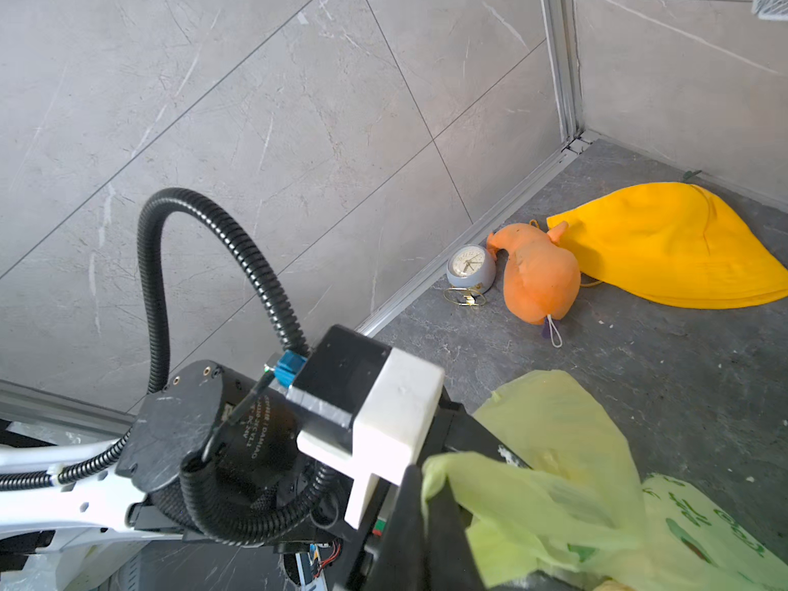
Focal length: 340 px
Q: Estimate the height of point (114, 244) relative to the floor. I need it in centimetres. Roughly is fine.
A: 37 centimeters
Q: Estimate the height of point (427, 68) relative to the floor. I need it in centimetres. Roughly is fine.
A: 27 centimeters
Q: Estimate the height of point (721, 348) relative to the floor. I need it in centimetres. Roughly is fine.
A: 0 centimeters
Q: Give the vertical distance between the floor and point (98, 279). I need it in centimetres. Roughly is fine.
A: 35 centimeters
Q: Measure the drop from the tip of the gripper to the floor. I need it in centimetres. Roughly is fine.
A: 40 centimeters
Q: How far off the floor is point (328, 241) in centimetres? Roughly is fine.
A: 17 centimeters
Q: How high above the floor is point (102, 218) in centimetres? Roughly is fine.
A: 40 centimeters
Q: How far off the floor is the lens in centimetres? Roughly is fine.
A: 50 centimeters
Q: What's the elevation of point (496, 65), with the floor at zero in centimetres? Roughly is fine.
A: 20 centimeters
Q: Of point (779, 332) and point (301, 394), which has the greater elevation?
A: point (301, 394)
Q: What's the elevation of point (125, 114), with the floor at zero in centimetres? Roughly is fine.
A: 45 centimeters
